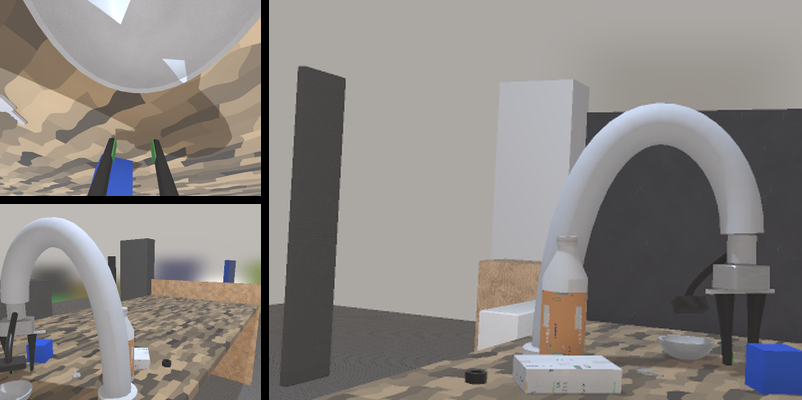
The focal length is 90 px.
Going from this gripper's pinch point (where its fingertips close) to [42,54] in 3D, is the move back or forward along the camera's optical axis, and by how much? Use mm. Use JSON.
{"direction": "back", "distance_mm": 39}

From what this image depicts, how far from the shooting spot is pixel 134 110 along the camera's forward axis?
0.101 metres

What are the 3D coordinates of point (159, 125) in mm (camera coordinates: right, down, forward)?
(35, 33, 112)

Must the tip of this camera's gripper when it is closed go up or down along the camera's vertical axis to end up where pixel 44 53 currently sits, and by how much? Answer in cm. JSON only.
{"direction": "up", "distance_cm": 8.6}

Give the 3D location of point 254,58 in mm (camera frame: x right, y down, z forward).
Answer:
(92, -29, 68)

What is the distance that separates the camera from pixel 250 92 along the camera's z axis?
0.084m

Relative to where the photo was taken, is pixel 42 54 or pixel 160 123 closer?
pixel 42 54

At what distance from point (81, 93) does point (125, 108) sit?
1.81 inches

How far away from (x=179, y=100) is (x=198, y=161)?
0.145 meters

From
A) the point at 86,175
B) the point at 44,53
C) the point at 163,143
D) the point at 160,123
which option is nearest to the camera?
the point at 44,53

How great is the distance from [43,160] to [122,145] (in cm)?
16.7

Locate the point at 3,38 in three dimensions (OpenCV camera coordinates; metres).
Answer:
(-0.090, -0.043, 0.066)

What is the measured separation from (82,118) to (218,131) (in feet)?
0.553

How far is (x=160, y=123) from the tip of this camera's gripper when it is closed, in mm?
39

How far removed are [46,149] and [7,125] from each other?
63 mm

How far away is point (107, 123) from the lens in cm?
11.3

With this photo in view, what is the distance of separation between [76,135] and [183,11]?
16.4cm

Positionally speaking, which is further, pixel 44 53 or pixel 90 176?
pixel 90 176

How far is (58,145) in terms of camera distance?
146 mm

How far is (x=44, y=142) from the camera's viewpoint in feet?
0.466

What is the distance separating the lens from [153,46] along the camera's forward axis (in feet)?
0.203

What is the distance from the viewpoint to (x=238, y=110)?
0.316ft

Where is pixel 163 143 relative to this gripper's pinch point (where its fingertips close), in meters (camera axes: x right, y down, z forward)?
(0.043, 0.013, 0.023)

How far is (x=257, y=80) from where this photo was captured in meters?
0.077

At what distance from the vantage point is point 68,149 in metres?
0.152

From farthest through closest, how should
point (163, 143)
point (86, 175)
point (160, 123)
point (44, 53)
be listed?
1. point (86, 175)
2. point (163, 143)
3. point (160, 123)
4. point (44, 53)

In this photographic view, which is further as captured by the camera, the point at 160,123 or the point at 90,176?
the point at 90,176
